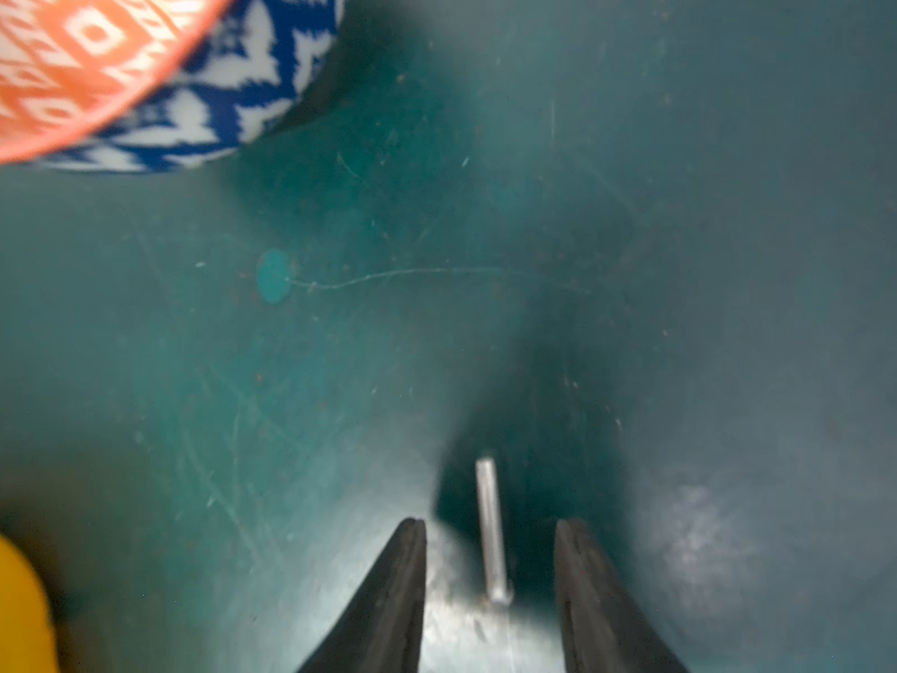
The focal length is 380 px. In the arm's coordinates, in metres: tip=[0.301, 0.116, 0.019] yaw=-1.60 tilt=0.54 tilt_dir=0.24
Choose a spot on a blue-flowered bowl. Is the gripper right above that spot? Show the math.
Blue-flowered bowl: at (230, 94)
Spot straight below the gripper: (485, 532)
Offset right in the image ~ -0.043 m
Offset up in the image ~ 0.090 m
Image right, in the arm's axes = (cos(yaw), sin(yaw)) = (cos(-1.60), sin(-1.60)) = (-0.029, -1.000)
Image up, in the arm's axes = (-sin(yaw), cos(yaw)) = (1.000, -0.029)
Move = offset right * image right + offset up * image up = -0.043 * (-0.029, -1.000) + 0.090 * (1.000, -0.029) = (0.091, 0.040) m
Goal = tip + move = (0.301, 0.116) + (0.091, 0.040) = (0.392, 0.156) m
Distance to move = sqrt(0.091**2 + 0.040**2) = 0.099 m
Lined up (within 0.02 m)? 0.099 >= 0.02, so no
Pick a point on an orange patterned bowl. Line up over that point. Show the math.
Orange patterned bowl: at (42, 68)
Spot straight below the gripper: (485, 532)
Offset right in the image ~ -0.106 m
Offset up in the image ~ 0.109 m
Image right, in the arm's axes = (cos(yaw), sin(yaw)) = (cos(-1.60), sin(-1.60)) = (-0.029, -1.000)
Image up, in the arm's axes = (-sin(yaw), cos(yaw)) = (1.000, -0.029)
Move = offset right * image right + offset up * image up = -0.106 * (-0.029, -1.000) + 0.109 * (1.000, -0.029) = (0.112, 0.103) m
Goal = tip + move = (0.301, 0.116) + (0.112, 0.103) = (0.413, 0.219) m
Distance to move = sqrt(0.112**2 + 0.103**2) = 0.152 m
Lined up before moving (within 0.02 m)? 0.152 >= 0.02, so no
